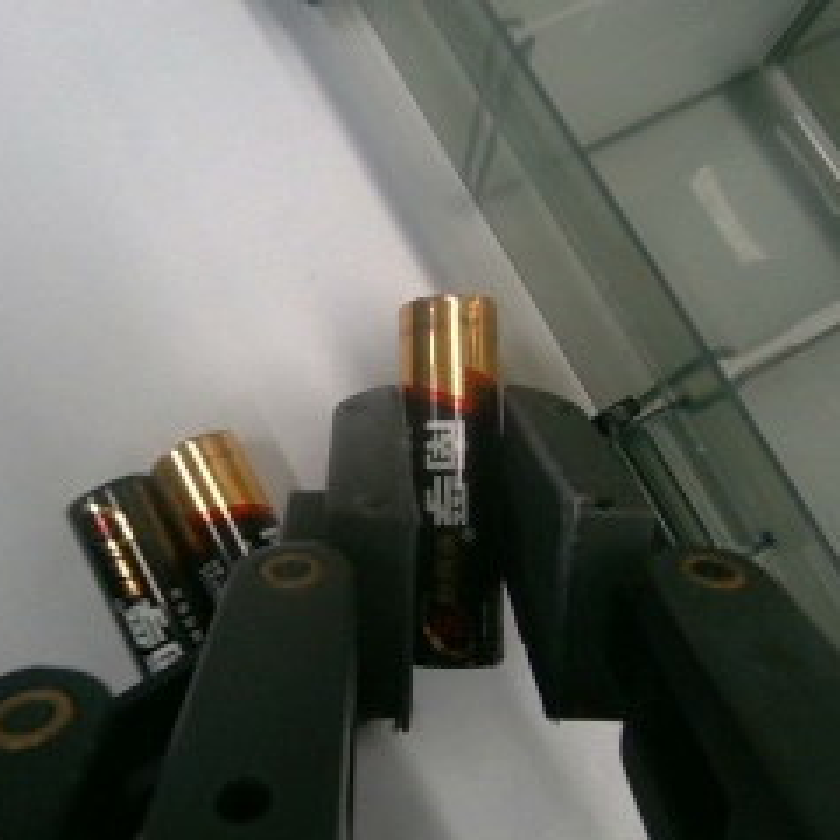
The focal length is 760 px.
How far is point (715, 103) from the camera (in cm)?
13.9
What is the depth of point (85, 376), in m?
0.130
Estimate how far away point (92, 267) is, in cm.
13.4
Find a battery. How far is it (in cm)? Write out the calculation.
Pixel: (449, 358)
Opposite edges: (448, 295), (454, 666)
Span in pixels = √((454 - 448)² + (666 - 295)²) = 371 px
Actual span ≈ 4.4 cm
Depth = focal length · actual span / span in pixels = 760 · 4.4 / 371 = 9.0 cm
